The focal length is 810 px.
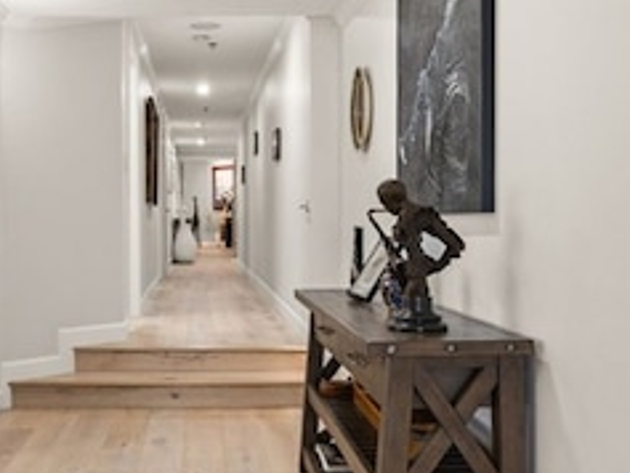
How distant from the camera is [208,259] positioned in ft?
44.2

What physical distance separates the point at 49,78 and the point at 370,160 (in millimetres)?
2206

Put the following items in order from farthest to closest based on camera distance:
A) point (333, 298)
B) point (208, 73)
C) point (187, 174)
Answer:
point (187, 174) > point (208, 73) > point (333, 298)

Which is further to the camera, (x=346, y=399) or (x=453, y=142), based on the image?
(x=346, y=399)

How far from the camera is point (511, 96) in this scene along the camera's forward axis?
7.47ft

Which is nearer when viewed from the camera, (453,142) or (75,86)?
(453,142)

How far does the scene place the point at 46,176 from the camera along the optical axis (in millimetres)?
4958

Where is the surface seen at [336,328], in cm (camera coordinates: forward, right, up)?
(267, 6, -29)

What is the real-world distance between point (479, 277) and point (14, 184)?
3316 mm

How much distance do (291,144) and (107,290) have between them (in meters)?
1.90

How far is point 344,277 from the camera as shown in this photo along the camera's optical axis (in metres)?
4.84

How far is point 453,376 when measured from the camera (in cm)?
223

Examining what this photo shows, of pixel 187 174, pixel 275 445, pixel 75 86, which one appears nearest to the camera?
pixel 275 445

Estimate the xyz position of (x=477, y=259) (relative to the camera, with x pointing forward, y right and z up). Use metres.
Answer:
(2.59, 0.48, -0.07)

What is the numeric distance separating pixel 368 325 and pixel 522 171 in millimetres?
626

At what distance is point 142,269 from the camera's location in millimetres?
6691

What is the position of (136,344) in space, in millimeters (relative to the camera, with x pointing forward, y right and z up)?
(5014, -1132, -673)

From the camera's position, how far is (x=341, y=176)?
4.99 m

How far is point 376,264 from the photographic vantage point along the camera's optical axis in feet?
9.80

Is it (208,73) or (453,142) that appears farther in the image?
(208,73)

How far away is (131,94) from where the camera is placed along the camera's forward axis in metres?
5.73

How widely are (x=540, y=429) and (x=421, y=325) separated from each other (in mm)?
390

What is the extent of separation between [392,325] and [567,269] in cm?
55
